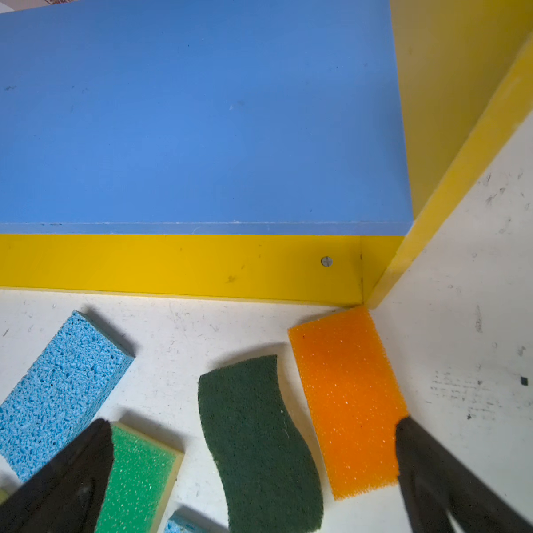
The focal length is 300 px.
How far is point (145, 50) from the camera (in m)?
0.211
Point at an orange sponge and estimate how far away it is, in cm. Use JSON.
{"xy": [357, 406], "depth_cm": 21.9}
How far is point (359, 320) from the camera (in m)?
0.240
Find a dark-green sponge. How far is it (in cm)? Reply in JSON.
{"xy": [256, 445], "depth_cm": 21.6}
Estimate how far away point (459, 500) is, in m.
0.065
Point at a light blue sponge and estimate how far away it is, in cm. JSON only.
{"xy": [49, 407], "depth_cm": 26.3}
